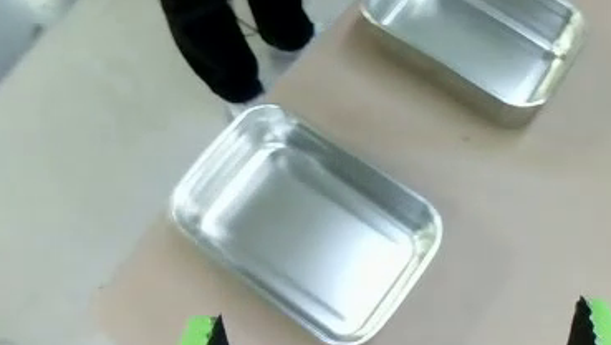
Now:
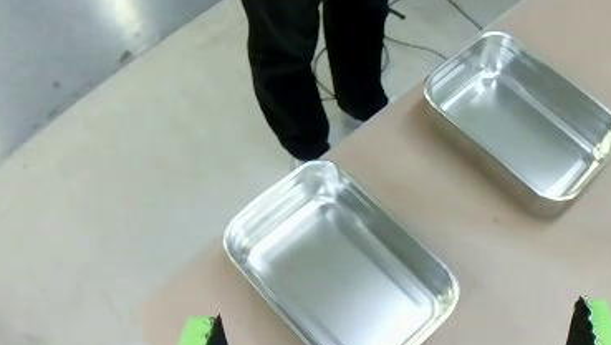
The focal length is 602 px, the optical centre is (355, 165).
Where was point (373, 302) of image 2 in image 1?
[347, 249]
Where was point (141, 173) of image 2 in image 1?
[74, 147]
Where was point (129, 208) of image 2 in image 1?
[69, 186]
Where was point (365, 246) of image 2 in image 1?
[326, 189]
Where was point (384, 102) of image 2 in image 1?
[311, 28]
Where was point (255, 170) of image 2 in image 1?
[187, 122]
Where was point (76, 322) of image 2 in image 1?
[40, 315]
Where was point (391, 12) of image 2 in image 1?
out of view
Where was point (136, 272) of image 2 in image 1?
[89, 251]
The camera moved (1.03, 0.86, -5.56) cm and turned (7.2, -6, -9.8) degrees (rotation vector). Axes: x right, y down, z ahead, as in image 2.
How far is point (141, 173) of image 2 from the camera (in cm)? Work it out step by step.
Match in image 1: (74, 147)
Lens distortion: too large to triangulate
Depth ~ 162.6 cm
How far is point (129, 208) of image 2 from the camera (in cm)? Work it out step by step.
Match in image 1: (69, 186)
Lens distortion: too large to triangulate
Depth ~ 157.4 cm
